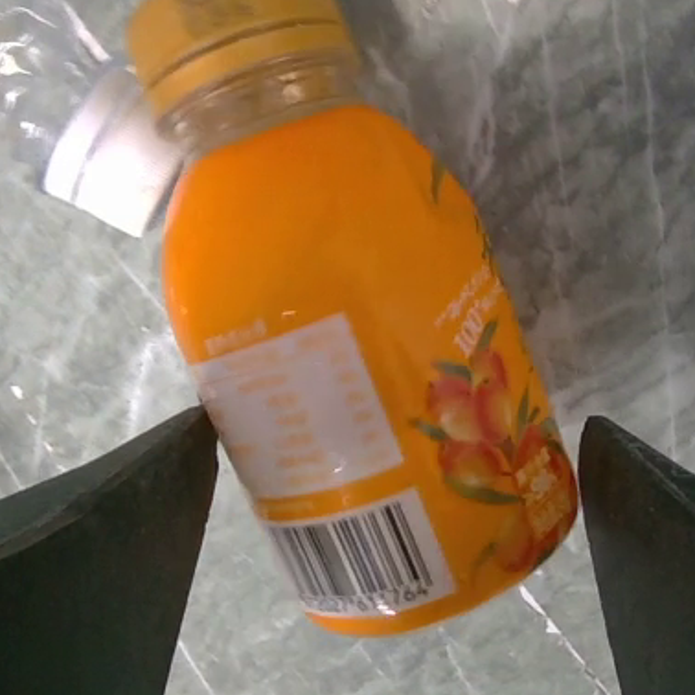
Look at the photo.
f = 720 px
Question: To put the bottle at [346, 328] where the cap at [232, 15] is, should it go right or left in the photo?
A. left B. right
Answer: A

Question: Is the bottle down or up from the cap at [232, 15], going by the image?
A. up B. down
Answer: B

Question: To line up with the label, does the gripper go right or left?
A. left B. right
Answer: A

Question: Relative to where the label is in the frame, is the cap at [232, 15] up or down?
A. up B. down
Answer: A

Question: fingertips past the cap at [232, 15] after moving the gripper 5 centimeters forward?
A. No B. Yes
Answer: B

